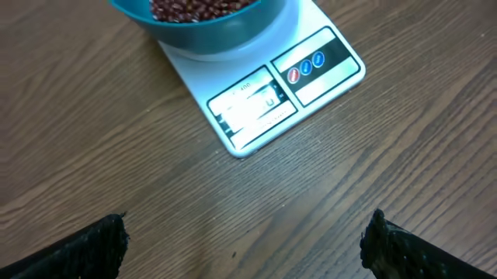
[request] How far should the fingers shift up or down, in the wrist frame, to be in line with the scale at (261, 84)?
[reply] Roughly 1.4 cm up.
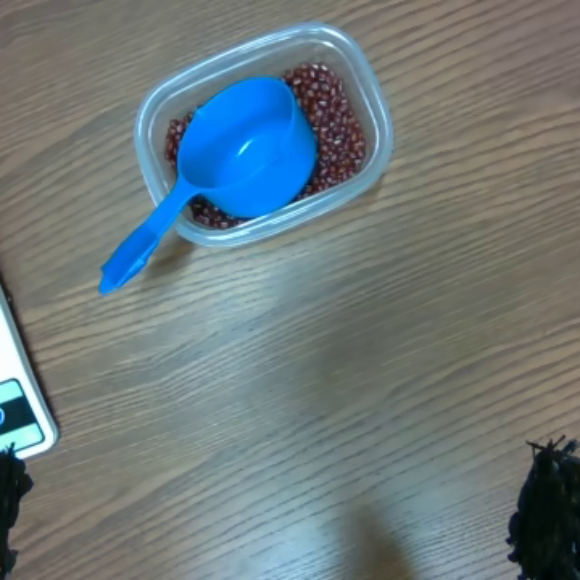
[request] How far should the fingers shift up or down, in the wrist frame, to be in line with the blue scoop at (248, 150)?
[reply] Roughly 1.0 cm up.
